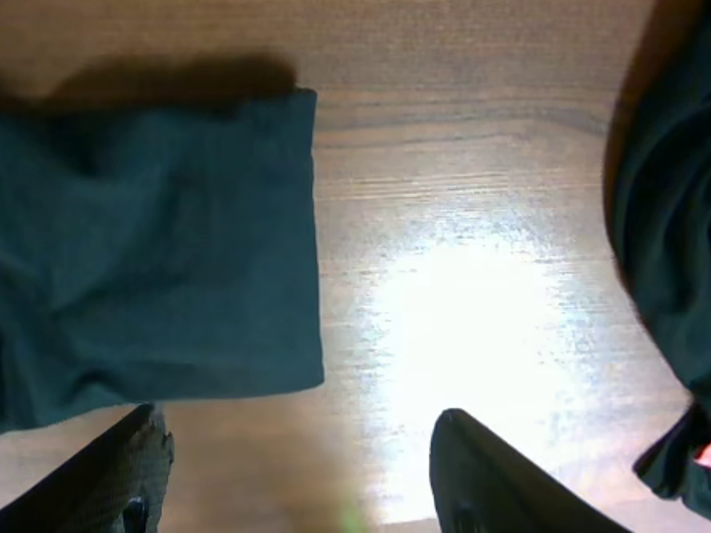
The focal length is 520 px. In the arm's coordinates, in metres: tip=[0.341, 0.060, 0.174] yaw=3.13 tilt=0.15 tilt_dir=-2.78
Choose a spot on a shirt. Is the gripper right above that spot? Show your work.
Shirt: pixel (109, 245)
Going straight down, the gripper lands at: (254, 196)
Gap right in the image ≈ -0.067 m
Gap up in the image ≈ -0.021 m
Image right, in the arm's axes = (cos(yaw), sin(yaw)) = (cos(3.13), sin(3.13)) = (-1.000, 0.012)
Image up, in the arm's axes = (-sin(yaw), cos(yaw)) = (-0.012, -1.000)
Move = gap right × image right + gap up × image up = -0.067 × (-1.000, 0.012) + (-0.021) × (-0.012, -1.000) = (0.067, 0.020) m
Target = tip + move = (0.341, 0.060) + (0.067, 0.020) = (0.408, 0.080) m
Length of the move = √(0.067² + 0.020²) = 0.070 m
Lined up (within 0.02 m)? 0.070 ≥ 0.02, so no
